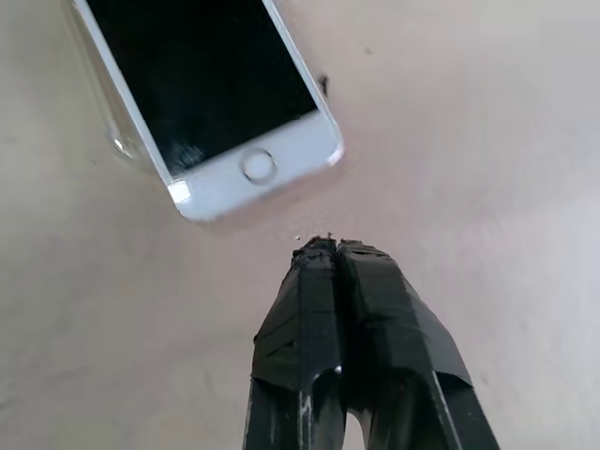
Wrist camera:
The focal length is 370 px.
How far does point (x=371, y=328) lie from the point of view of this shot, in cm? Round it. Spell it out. Six centimetres.
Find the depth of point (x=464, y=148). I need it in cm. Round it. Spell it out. Thirteen centimetres.
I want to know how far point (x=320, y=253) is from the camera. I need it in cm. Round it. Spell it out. Nine centimetres.
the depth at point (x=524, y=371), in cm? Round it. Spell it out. Thirteen centimetres.
